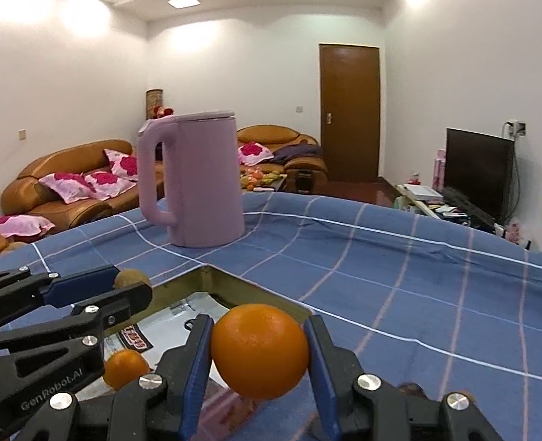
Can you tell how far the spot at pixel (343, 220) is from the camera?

18.3in

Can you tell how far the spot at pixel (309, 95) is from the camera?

161.7in

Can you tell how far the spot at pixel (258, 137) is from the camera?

157.2in

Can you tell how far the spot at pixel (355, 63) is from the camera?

153.4in

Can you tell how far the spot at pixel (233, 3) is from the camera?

143.0in

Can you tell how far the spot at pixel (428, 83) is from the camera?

96.1in

